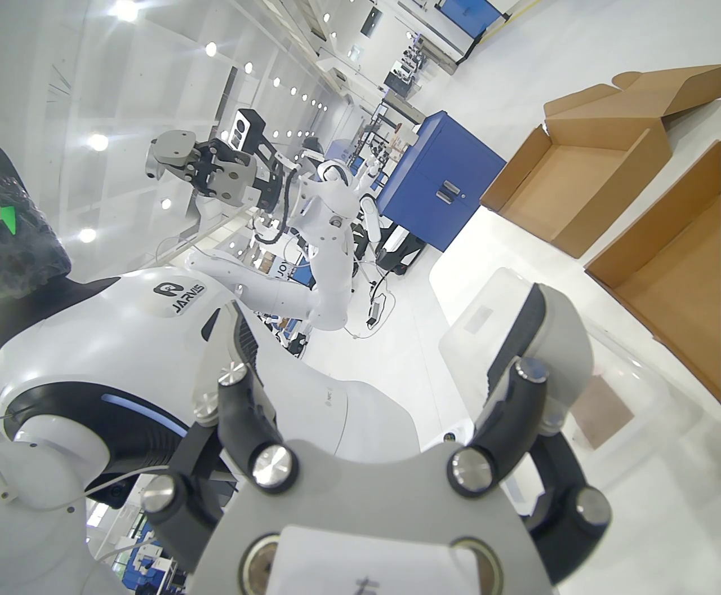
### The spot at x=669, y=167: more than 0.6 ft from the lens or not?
Yes

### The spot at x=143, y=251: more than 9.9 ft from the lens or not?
Yes

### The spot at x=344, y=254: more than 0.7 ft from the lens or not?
Yes

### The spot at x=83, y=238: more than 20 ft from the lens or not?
No

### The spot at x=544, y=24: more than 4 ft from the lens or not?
Yes

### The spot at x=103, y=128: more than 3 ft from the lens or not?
Yes

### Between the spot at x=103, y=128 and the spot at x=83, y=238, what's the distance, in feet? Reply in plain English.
Approximately 4 ft.

